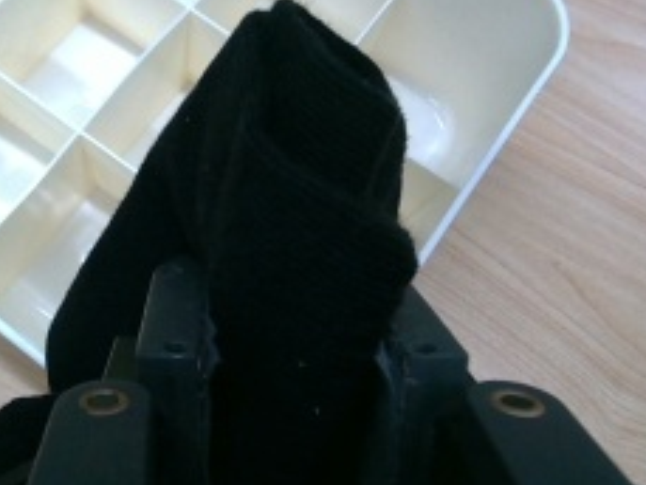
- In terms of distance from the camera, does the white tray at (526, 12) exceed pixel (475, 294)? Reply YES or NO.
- NO
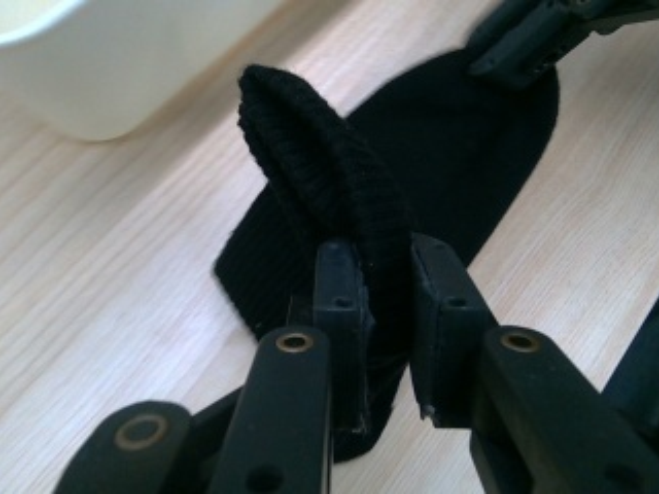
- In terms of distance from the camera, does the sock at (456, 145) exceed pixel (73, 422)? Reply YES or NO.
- YES
